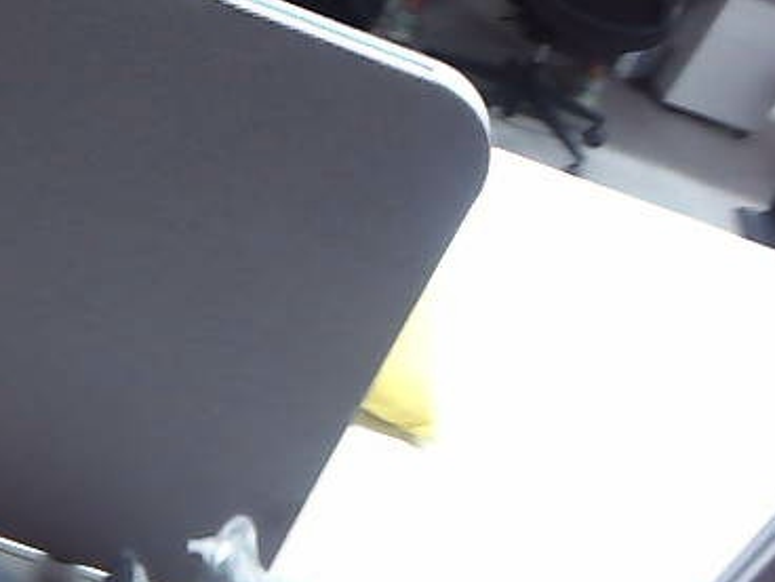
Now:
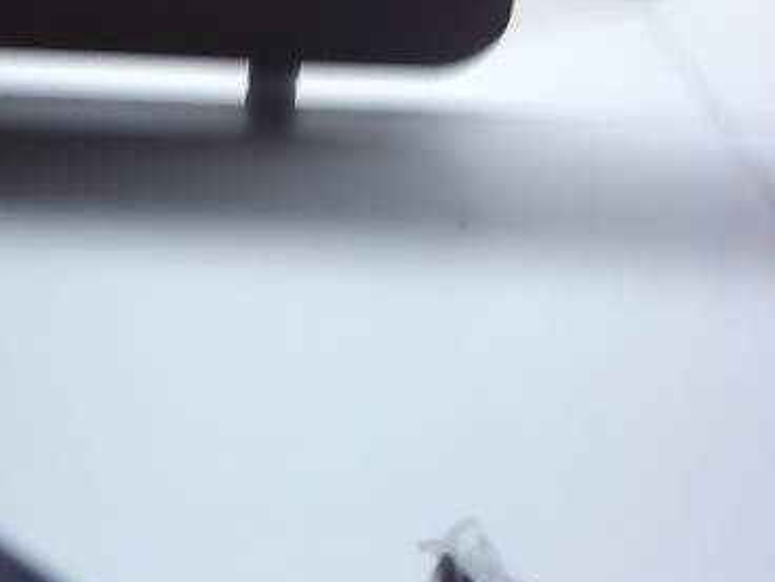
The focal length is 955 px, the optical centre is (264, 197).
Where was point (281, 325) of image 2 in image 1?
out of view
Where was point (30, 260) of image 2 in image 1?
out of view
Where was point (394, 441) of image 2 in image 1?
out of view
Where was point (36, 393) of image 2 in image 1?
out of view
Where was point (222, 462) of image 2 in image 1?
out of view
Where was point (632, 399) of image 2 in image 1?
out of view
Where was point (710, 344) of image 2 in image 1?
out of view
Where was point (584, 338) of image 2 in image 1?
out of view
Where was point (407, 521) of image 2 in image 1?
out of view
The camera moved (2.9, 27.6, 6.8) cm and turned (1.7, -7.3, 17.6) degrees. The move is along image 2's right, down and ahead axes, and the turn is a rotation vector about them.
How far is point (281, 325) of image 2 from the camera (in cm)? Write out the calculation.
In image 1: out of view, so can't triangulate
Depth by eye ~ 30.7 cm
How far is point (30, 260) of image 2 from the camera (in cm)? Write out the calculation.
In image 1: out of view, so can't triangulate
Depth by eye ~ 34.0 cm
